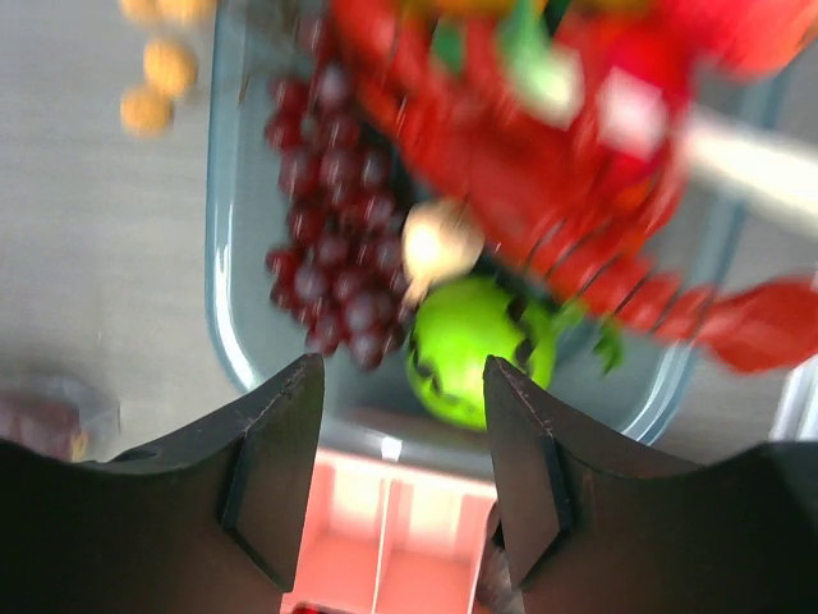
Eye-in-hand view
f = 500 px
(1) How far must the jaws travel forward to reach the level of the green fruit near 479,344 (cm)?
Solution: Moving straight along its axis, the tool tip reaches the level of the green fruit near 479,344 after 6.3 cm.
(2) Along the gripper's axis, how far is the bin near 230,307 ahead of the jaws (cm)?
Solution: The axial distance from the jaws to the bin near 230,307 is 9.2 cm.
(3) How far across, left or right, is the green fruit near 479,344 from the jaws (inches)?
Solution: The lateral move that lines the hand up with the green fruit near 479,344 is 1.4 in right.
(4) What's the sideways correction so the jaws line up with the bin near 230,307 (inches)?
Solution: Laterally, the bin near 230,307 lies away from the gripper tips by 3.8 in left.
